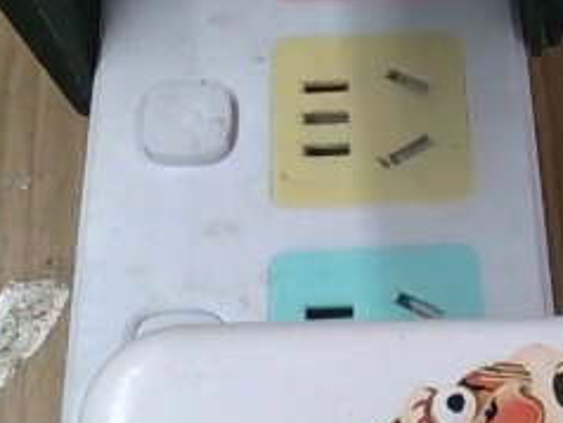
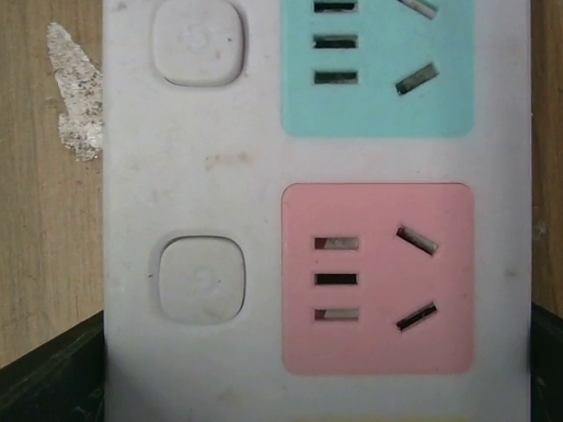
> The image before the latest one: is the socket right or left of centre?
Right
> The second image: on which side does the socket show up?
Right
